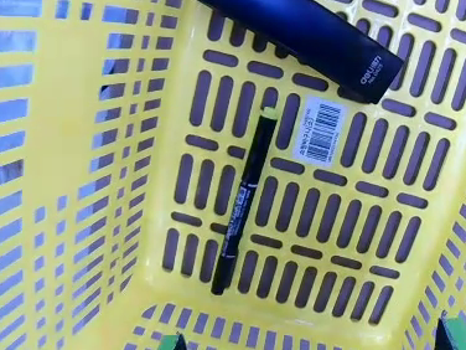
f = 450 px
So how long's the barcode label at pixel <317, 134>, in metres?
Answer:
0.039 m
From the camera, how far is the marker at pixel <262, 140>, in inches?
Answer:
10.3 in
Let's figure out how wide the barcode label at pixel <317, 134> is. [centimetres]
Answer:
2.5 cm
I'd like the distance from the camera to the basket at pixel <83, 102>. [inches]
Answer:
6.9 in
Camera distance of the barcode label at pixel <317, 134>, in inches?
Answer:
10.5 in
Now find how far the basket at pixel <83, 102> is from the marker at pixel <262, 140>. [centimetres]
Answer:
11.4 cm
